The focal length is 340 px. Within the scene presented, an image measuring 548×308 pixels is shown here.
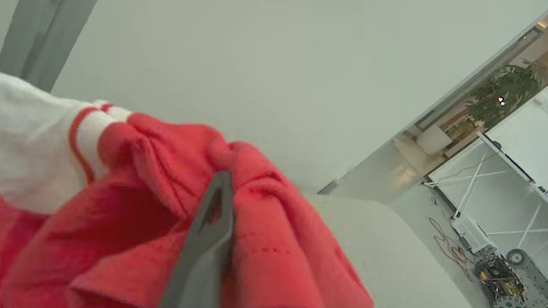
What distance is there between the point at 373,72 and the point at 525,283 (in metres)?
2.424

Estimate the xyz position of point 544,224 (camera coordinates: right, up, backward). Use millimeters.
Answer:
(2186, -572, -3001)

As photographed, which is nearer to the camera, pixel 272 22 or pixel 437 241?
pixel 272 22

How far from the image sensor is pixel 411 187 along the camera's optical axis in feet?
11.325

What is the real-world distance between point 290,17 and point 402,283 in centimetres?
47.7

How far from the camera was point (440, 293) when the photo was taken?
2.289ft

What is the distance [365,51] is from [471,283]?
2356 mm

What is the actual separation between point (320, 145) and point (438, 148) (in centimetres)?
390.7

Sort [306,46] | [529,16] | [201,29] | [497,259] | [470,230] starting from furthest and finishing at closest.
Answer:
[470,230], [497,259], [529,16], [306,46], [201,29]

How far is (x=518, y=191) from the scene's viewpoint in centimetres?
317.0

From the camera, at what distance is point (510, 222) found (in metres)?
3.142

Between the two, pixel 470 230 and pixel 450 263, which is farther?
pixel 470 230

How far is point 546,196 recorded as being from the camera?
3.039 meters

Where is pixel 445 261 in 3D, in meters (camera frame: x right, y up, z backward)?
(1.194, -0.759, -2.532)

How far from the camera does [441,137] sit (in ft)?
14.413

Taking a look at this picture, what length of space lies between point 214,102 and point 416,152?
417.0 cm

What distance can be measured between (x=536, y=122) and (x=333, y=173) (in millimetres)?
3068

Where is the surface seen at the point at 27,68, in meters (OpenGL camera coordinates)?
(-0.348, 0.122, -0.425)

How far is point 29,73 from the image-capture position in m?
0.431

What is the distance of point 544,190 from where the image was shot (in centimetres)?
307.8

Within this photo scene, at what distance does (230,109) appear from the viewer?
2.214 feet

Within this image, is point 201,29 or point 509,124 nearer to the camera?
point 201,29

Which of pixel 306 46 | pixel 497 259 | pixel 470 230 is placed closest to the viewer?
pixel 306 46
